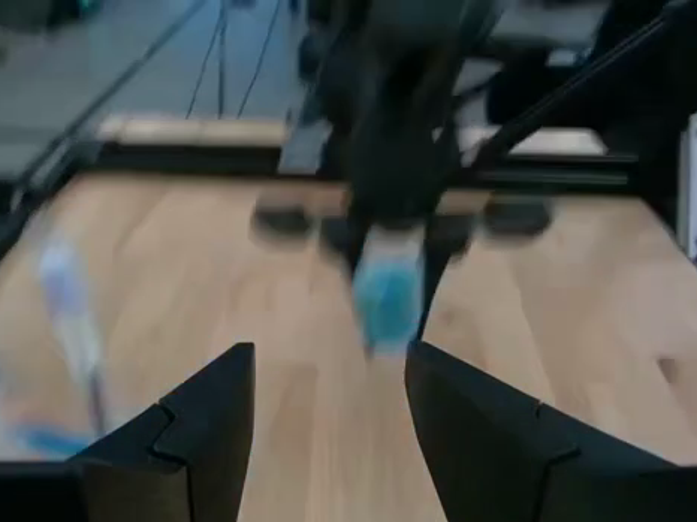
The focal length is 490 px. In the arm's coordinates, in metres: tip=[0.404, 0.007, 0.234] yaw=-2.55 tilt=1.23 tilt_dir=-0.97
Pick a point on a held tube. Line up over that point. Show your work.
Held tube: at (389, 292)
Spot straight below the gripper: below the picture
Gap right in the picture ≈ 0.050 m
Gap up in the picture ≈ 0.140 m
Picture right, in the arm's axes = (cos(yaw), sin(yaw)) = (cos(-2.55), sin(-2.55)) = (-0.830, -0.558)
Picture up, in the arm's axes = (-sin(yaw), cos(yaw)) = (0.558, -0.830)
Move = gap right · picture right + gap up · picture up = 0.050 · (-0.830, -0.558) + 0.140 · (0.558, -0.830) = (0.037, -0.144) m
New position = tip + move = (0.404, 0.007) + (0.037, -0.144) = (0.441, -0.137) m
Distance to move = √(0.037² + (-0.144)²) = 0.149 m
Lined up to begin with (within 0.02 m)? 0.149 ≥ 0.02, so no
